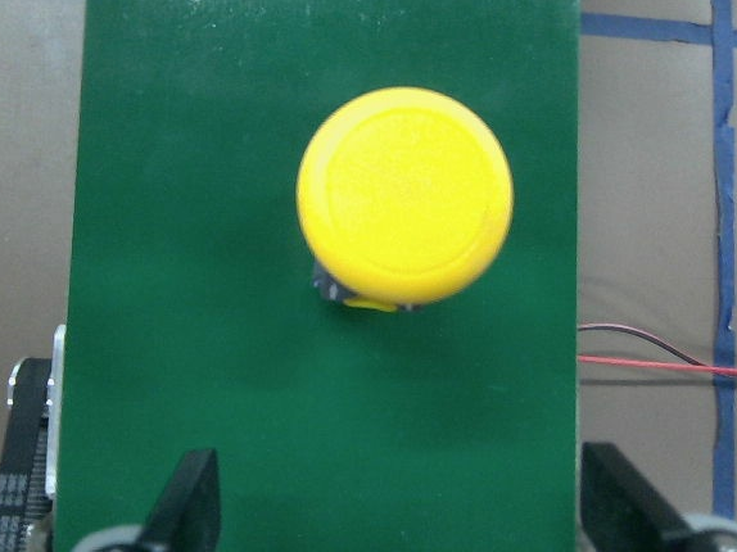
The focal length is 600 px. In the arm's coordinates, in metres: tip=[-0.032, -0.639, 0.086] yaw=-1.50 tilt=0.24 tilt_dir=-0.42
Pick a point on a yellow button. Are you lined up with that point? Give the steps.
Yellow button: pixel (405, 179)
Where the gripper would land: (391, 452)
Gap right in the image ≈ -0.005 m, ignoring height (the point only appears right of the landing spot because of the viewpoint)
Gap up in the image ≈ 0.067 m
Image right, in the arm's axes = (cos(yaw), sin(yaw)) = (cos(-1.50), sin(-1.50)) = (0.071, -0.997)
Image up, in the arm's axes = (-sin(yaw), cos(yaw)) = (0.997, 0.071)
Move = gap right × image right + gap up × image up = -0.005 × (0.071, -0.997) + 0.067 × (0.997, 0.071) = (0.066, 0.010) m
New position = tip + move = (-0.032, -0.639) + (0.066, 0.010) = (0.034, -0.629) m
Length of the move = √(0.066² + 0.010²) = 0.067 m
Lined up (within 0.02 m)? 0.067 ≥ 0.02, so no
